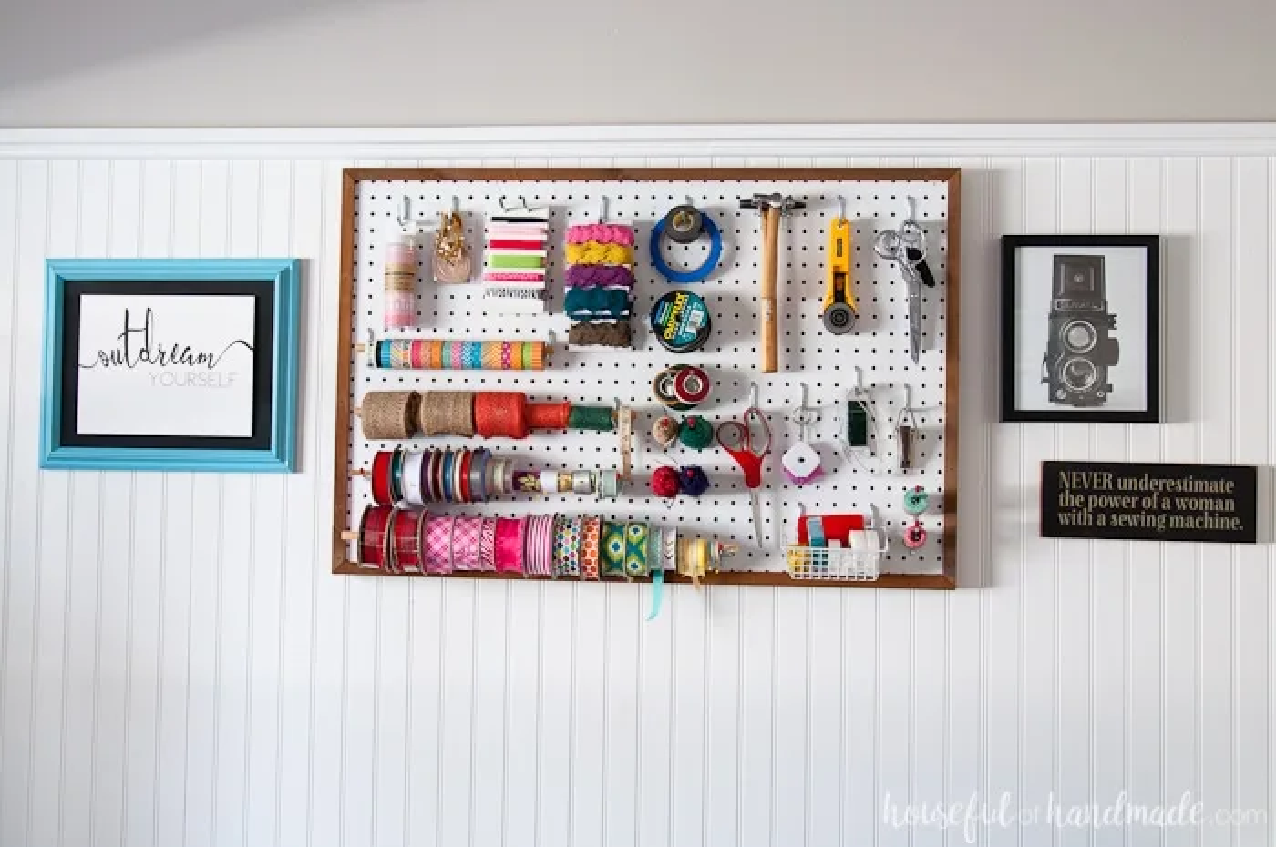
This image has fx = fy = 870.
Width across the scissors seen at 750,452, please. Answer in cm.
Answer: 6.4 cm
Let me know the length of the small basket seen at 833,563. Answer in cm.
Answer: 13.4 cm
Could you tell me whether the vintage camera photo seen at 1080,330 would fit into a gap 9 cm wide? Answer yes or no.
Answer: no
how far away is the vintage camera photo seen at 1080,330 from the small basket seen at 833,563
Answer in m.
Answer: 0.526 m
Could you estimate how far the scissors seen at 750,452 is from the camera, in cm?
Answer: 133.2 cm
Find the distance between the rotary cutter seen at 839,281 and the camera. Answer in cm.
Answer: 132.8 cm
